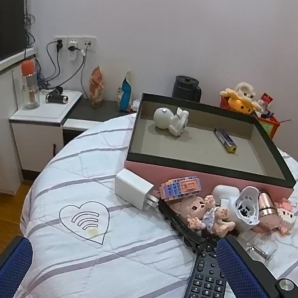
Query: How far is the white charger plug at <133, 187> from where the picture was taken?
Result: 29.0 cm, roughly.
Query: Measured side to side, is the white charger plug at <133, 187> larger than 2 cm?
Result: yes
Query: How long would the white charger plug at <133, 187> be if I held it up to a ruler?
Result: I'd say 6.6 cm.
